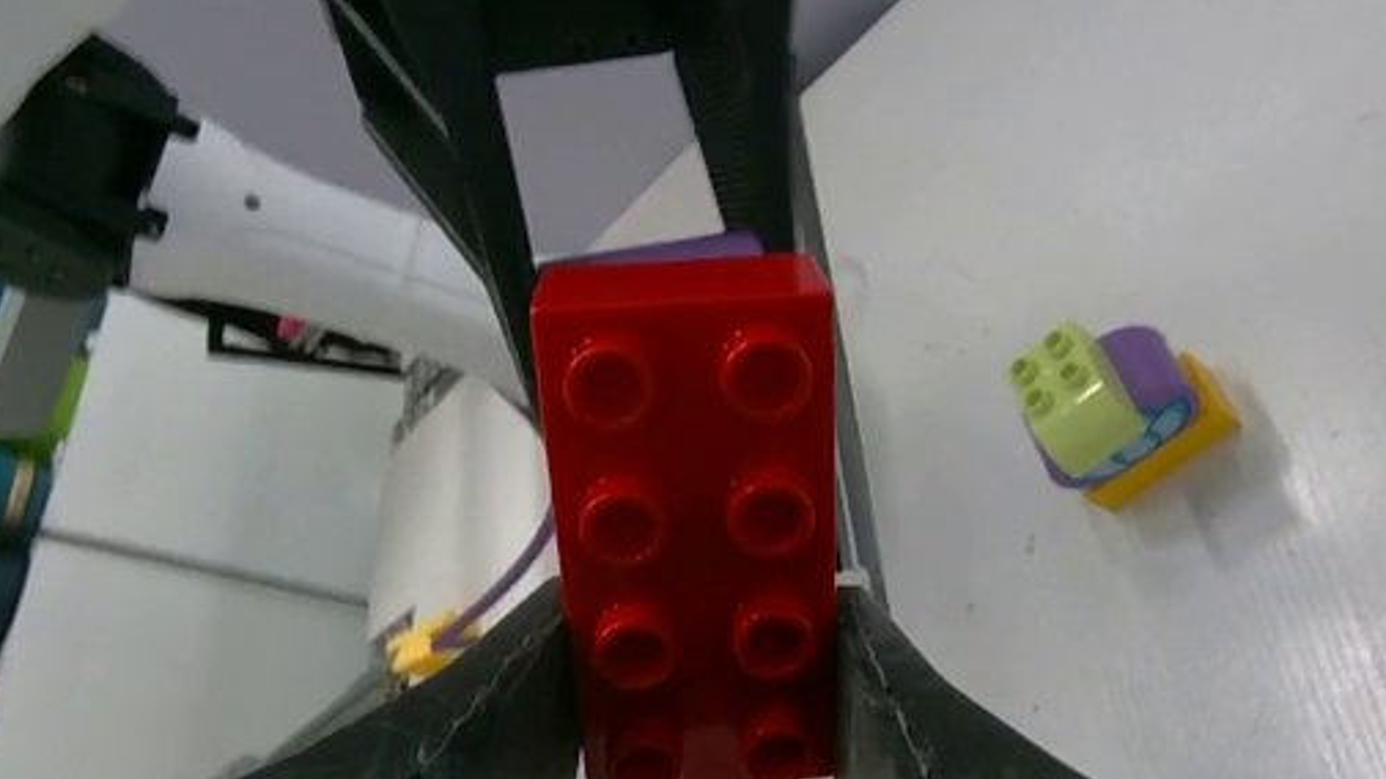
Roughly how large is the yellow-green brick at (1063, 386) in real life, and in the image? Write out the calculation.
Physical span ≈ 4.8 cm
Edges: (1037, 347), (1110, 457)
Span in pixels = √((1110 - 1037)² + (457 - 347)²) = 132 px
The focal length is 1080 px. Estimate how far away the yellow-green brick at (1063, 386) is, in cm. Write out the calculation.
Depth = focal length · physical span / span in pixels = 1080 · 4.8 / 132 = 39.3 cm
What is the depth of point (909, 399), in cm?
55.9
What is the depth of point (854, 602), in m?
0.133
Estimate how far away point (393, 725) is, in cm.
9.3
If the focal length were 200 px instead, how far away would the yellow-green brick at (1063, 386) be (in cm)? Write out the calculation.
Depth = focal length · physical span / span in pixels = 200 · 4.8 / 132 = 7.3 cm
